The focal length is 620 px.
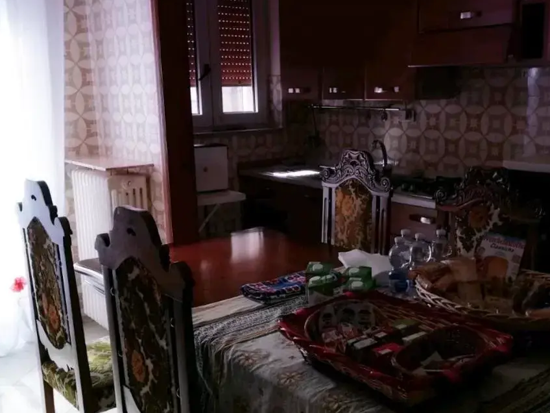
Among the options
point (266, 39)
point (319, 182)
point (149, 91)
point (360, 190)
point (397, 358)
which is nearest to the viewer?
point (397, 358)

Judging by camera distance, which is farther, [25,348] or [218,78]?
[218,78]

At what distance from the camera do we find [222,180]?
3721mm

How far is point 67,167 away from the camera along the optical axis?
3665 mm

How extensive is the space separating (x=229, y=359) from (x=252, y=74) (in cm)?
310

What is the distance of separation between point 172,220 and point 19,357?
45.9 inches

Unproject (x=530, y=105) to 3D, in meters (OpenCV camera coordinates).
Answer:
(1.32, -0.52, 3.12)

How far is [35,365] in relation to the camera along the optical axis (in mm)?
3163

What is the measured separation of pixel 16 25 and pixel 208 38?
1.21m

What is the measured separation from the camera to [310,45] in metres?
3.90

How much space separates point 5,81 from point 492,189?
242 centimetres

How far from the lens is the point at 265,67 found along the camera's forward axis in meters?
4.30

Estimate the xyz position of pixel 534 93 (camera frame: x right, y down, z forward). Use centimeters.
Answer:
(133, -58, 310)

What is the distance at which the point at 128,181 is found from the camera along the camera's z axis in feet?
9.97

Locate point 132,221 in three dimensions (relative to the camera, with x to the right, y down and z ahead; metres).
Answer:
(-0.31, 0.03, 1.38)

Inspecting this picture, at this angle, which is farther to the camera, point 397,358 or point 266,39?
point 266,39

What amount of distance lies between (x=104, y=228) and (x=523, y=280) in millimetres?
2175

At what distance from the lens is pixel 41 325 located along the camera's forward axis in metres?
2.10

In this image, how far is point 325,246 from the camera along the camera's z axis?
2.37m

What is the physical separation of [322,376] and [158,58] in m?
1.96

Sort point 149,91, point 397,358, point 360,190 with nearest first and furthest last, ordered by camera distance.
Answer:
point 397,358
point 360,190
point 149,91

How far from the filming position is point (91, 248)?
3359mm

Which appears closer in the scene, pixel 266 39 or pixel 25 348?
pixel 25 348
